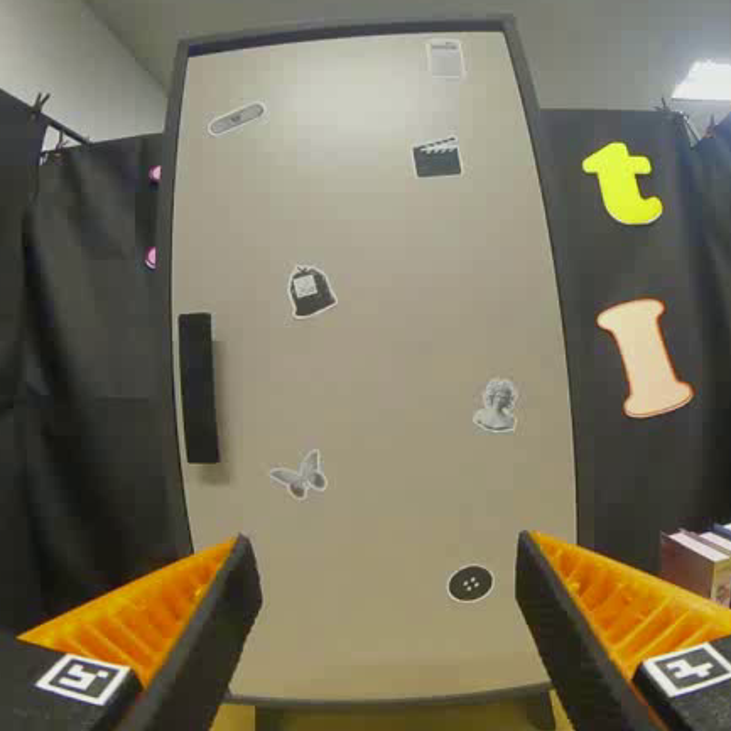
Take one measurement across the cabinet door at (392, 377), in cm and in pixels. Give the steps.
Real size ~ 32.8 cm
Edges: (181, 393), (567, 364)
Size in pixels = sqrt((567 - 181)**2 + (393 - 364)**2) = 387 px
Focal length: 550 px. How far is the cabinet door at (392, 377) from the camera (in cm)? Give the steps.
Distance from the camera = focal length * real size / size in pixels = 550 * 32.8 / 387 = 46.6 cm
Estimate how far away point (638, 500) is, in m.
1.028
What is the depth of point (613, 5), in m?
2.030
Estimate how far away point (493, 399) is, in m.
0.450
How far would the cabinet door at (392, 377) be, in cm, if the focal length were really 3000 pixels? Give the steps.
Distance from the camera = focal length * real size / size in pixels = 3000 * 32.8 / 387 = 254.3 cm
